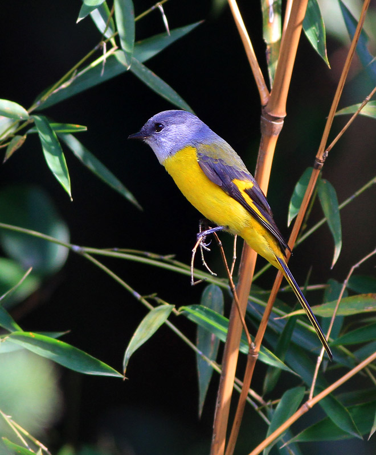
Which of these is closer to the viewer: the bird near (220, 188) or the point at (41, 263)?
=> The bird near (220, 188).
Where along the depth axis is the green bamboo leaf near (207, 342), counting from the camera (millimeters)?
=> About 437 mm.
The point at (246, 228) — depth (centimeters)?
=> About 40.0 cm.
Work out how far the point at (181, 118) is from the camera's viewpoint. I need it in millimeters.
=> About 427 mm.
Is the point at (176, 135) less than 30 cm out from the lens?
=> No.
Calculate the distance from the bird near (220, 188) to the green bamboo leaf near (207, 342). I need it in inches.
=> About 3.8 in.
